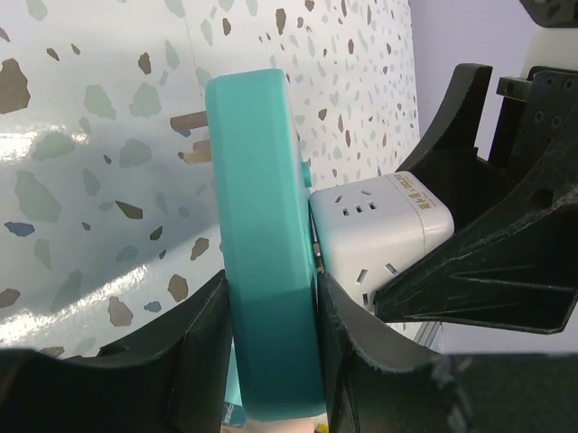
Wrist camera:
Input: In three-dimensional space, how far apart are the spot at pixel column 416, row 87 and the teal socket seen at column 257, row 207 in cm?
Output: My estimate is 63.2 cm.
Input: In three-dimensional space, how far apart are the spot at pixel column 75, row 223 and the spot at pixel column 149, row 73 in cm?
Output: My estimate is 9.9 cm.
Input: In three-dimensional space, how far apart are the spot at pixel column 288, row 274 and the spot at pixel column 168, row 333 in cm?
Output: My estimate is 5.0 cm.
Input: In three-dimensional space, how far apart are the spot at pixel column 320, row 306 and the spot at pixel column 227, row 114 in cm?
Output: My estimate is 7.5 cm.
